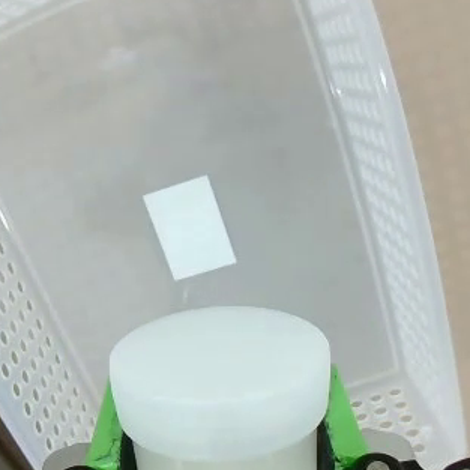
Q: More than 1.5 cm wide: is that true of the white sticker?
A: Yes.
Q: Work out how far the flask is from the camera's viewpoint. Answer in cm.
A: About 12 cm.
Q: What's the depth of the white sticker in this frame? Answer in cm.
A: About 28 cm.
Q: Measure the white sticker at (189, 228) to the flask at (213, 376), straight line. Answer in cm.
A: About 17 cm.
